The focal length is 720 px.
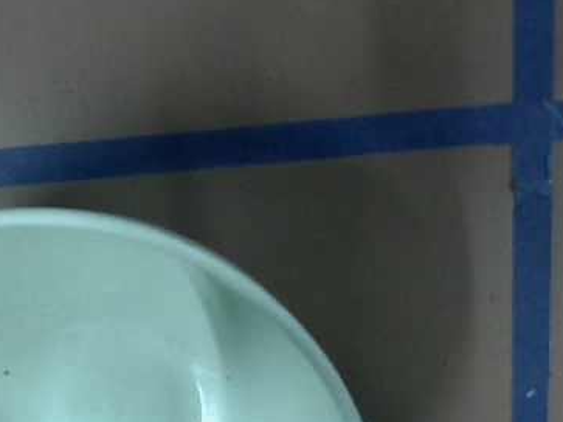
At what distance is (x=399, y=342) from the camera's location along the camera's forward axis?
19.7 centimetres

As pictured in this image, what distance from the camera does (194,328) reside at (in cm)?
18.3

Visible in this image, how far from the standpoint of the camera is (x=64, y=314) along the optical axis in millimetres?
184

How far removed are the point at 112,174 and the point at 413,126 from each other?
77 millimetres

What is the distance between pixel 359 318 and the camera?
19.5 centimetres

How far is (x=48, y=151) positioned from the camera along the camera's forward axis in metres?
0.183

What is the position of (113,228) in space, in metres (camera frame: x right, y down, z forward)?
(-0.032, 0.003, 0.136)

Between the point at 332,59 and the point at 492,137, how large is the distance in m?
0.045

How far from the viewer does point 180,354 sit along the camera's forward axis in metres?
0.187

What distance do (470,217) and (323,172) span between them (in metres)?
0.040

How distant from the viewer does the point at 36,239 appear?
168mm

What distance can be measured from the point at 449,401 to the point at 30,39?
0.146 m

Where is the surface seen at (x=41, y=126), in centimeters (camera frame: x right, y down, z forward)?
(-6.1, -2.2, 18.1)

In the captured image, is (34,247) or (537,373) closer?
(34,247)

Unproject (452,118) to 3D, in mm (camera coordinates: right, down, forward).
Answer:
(42, -23, 185)

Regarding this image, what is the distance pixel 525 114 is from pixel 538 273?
4.2cm

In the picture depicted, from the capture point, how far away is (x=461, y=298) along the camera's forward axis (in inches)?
7.67

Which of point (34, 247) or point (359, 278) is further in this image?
point (359, 278)

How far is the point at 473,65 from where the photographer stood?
183mm

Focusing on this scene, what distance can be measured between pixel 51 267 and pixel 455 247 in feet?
0.340

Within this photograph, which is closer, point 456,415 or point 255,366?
point 255,366
